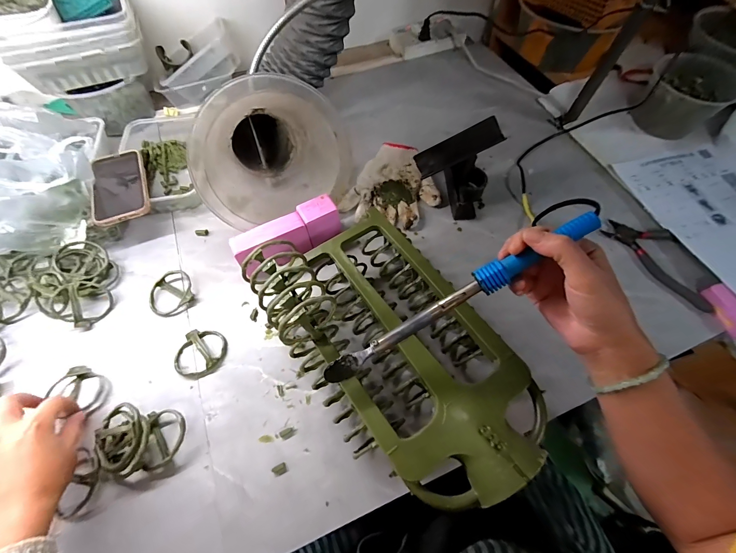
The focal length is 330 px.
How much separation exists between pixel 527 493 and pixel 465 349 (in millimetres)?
227

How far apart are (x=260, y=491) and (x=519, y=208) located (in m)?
0.571

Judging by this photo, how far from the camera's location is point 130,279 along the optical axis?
1.673 feet

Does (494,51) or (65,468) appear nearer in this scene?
(65,468)

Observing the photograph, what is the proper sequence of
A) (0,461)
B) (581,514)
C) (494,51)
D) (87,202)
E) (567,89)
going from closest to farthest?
(0,461) → (581,514) → (87,202) → (567,89) → (494,51)

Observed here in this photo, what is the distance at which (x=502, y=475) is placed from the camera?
28.8 cm

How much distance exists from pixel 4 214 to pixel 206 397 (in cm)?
38.4

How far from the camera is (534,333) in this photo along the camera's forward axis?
45.1 centimetres

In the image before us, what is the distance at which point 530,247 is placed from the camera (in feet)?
0.933

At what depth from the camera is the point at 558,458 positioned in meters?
1.002

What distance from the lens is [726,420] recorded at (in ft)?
2.240

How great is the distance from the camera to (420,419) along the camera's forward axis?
0.406m

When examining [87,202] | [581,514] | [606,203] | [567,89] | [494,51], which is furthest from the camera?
[494,51]

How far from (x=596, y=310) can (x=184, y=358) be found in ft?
1.575

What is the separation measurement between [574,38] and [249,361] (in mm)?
945

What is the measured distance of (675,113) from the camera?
61.3cm

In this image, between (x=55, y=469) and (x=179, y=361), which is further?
(x=179, y=361)

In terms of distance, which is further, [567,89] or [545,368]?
[567,89]

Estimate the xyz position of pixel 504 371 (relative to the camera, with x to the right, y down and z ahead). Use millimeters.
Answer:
(146, 101, 351)

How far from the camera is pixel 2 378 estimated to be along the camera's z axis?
438mm

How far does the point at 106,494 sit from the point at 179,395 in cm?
11.9

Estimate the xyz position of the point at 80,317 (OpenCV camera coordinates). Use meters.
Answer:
(-0.405, 0.057, 0.462)

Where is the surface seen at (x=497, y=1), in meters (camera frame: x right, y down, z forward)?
(0.337, -0.714, 0.853)
